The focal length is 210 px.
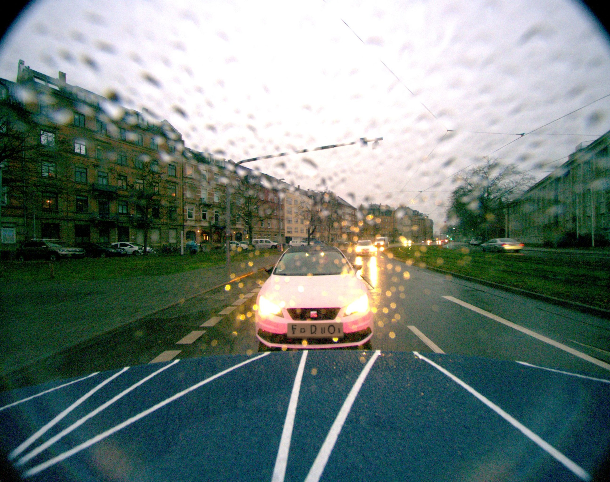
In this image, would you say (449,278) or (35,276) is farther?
(35,276)

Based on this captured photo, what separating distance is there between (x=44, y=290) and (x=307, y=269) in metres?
8.93

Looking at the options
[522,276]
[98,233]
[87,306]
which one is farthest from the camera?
[98,233]

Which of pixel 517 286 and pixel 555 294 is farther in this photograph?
pixel 517 286

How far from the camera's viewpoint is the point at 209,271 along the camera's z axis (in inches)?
459

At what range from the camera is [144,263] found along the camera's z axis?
15.1m

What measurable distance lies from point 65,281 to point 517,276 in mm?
17765

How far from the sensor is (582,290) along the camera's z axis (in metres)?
6.14

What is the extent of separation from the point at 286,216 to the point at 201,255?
3791 centimetres

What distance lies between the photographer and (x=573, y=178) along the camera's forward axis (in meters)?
30.9

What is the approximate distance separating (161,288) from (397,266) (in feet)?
39.4

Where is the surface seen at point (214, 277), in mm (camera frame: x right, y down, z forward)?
(-4279, 1581, 9941)

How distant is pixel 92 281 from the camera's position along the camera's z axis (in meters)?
8.59

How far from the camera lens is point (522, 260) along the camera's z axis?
14380 millimetres

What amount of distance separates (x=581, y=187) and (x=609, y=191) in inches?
283

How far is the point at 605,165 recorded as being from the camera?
24.4 metres

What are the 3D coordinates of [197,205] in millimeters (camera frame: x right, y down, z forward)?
(-19431, -6787, 38157)

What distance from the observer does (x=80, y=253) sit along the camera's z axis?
16749mm

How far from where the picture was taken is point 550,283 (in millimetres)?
6958

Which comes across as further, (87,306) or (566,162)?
(566,162)

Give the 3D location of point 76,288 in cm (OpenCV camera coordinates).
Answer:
(-789, 154, 736)

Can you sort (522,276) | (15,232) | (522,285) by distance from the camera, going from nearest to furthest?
(522,285), (522,276), (15,232)

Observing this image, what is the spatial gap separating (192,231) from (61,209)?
16355 millimetres
